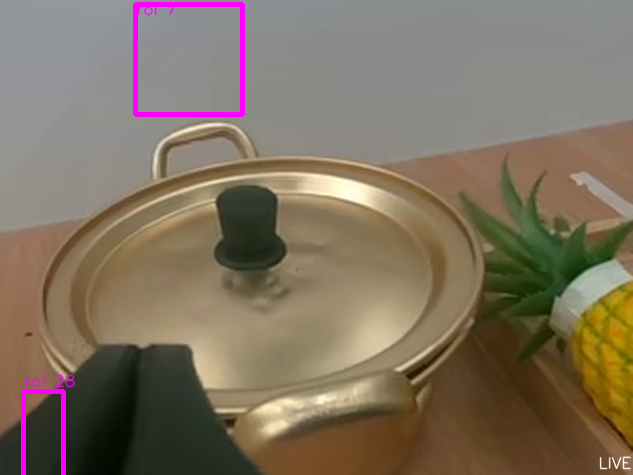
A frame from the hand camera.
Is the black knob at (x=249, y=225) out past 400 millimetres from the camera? Nope
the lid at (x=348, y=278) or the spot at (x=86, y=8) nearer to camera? The lid at (x=348, y=278)
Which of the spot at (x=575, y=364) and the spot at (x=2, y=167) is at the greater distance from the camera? The spot at (x=2, y=167)
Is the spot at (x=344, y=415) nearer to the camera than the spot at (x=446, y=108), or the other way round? The spot at (x=344, y=415)
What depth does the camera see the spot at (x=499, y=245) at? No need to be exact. About 322 millimetres
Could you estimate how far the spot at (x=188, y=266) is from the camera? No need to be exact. About 295 millimetres
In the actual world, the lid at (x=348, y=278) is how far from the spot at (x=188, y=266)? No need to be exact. About 63 millimetres
